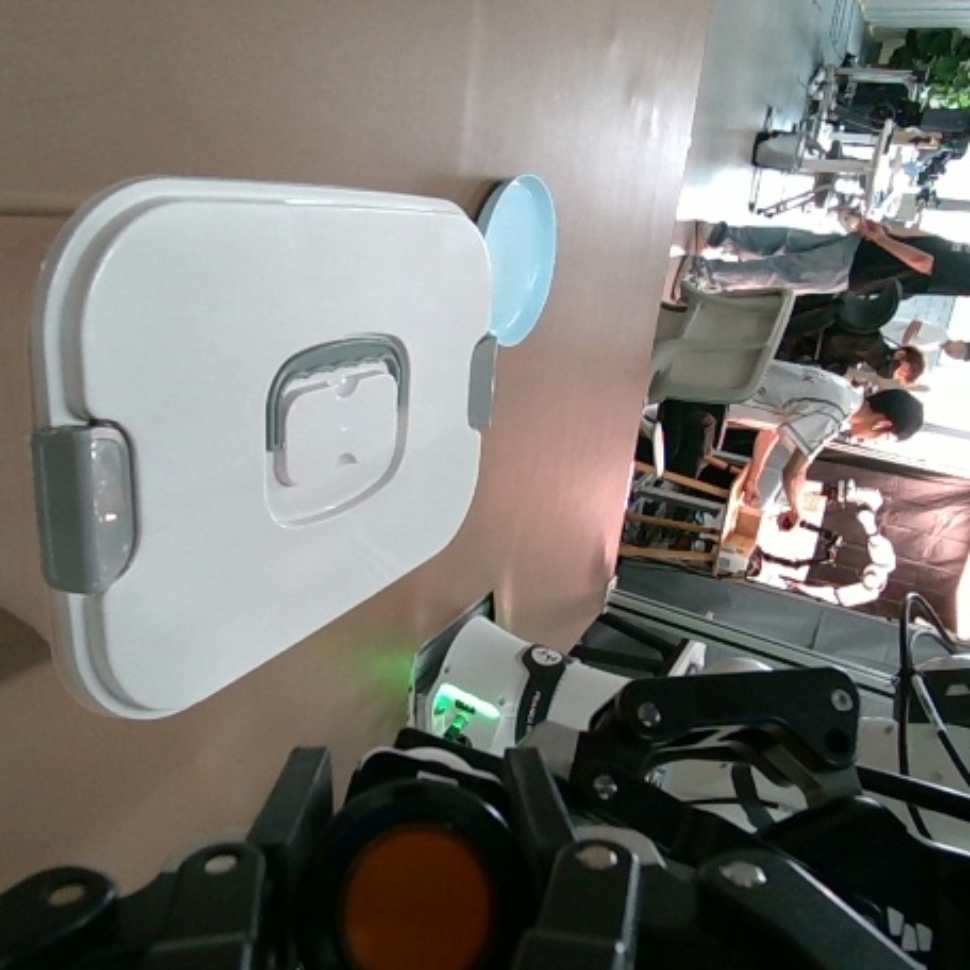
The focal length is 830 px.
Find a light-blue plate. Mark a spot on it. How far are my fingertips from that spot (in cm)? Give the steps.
Where the fingertips would meet: pixel (421, 793), depth ≈ 16.4 cm
Light-blue plate: pixel (520, 211), depth ≈ 88.2 cm
Forward = object depth − fingertip depth = 88.2 − 16.4 = 71.8 cm
Right of the fingertips ≈ 6.1 cm
Down from the fingertips ≈ -35.1 cm
Straight-line distance = √(forward² + right² + down²) = √(71.8² + 6.1² + (-35.1)²) = 80.2 cm
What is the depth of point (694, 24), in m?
1.27
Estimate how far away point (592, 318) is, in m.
1.19
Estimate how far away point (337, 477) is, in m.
0.44
